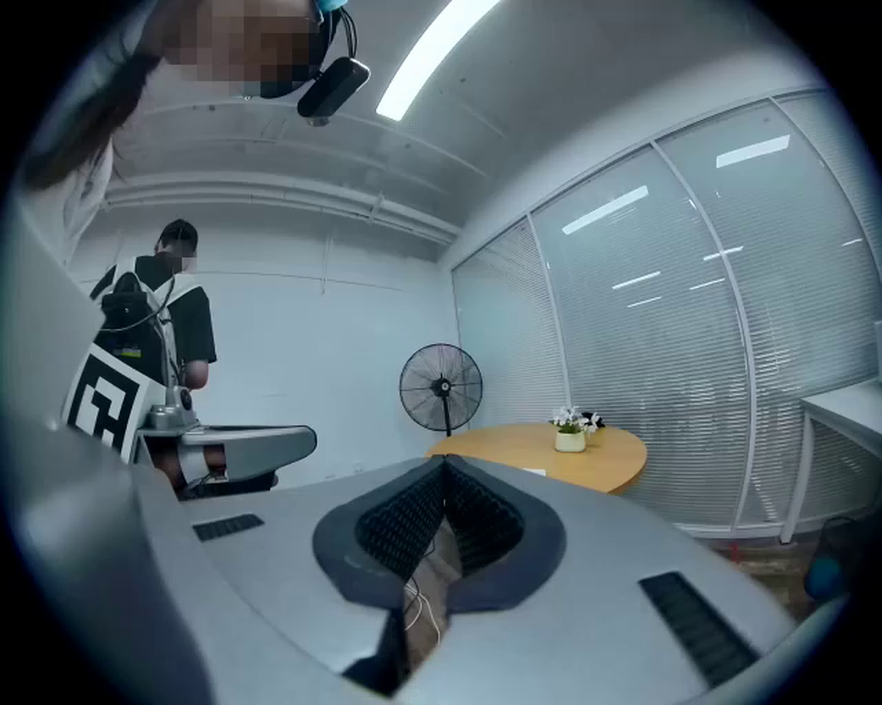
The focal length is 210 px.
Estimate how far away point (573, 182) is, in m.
1.154
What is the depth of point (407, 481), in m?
0.086
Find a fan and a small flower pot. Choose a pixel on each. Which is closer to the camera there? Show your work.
Fan: at (443, 386), depth ≈ 184.5 cm
Small flower pot: at (568, 441), depth ≈ 72.3 cm
Comparison: 72.3 < 184.5
Closer to the camera: small flower pot
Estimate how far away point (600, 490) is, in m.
0.407
